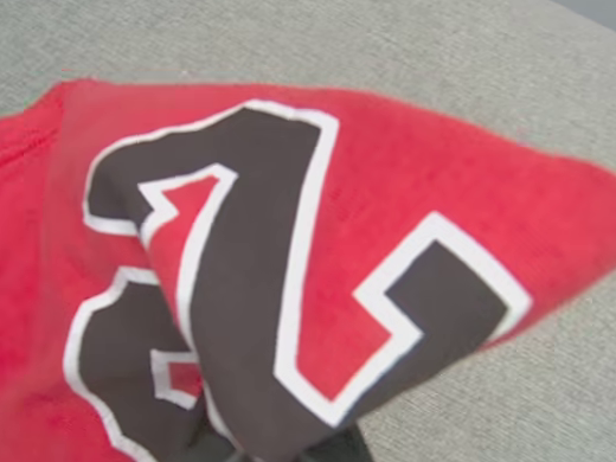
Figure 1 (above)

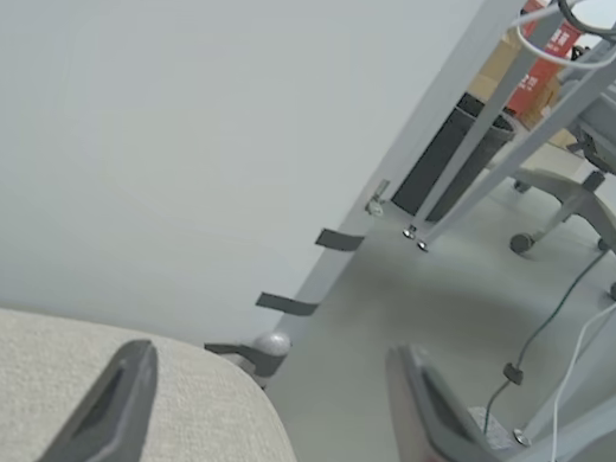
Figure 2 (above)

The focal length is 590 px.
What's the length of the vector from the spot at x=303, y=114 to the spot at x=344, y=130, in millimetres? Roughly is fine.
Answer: 39
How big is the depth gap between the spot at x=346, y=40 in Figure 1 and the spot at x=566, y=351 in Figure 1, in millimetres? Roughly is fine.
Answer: 54
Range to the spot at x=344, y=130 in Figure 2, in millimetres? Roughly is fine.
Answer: 497
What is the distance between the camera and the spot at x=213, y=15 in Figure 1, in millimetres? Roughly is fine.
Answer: 292
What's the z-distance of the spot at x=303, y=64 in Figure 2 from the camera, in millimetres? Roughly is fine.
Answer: 456
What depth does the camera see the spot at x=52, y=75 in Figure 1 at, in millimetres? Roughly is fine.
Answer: 260
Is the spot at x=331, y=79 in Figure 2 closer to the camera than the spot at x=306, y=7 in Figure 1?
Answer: no
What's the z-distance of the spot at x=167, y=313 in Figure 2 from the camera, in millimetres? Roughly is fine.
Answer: 570
